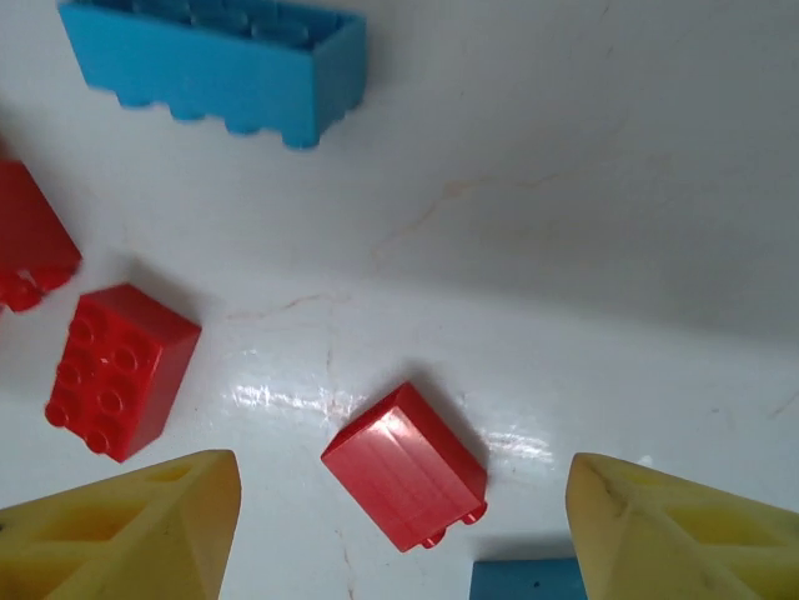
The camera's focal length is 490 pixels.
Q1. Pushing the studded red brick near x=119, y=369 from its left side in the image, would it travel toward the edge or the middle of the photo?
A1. the middle

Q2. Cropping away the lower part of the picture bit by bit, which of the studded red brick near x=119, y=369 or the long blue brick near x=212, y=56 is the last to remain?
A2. the long blue brick

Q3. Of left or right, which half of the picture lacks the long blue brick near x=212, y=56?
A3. right

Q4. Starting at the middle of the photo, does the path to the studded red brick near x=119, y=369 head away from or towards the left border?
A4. towards

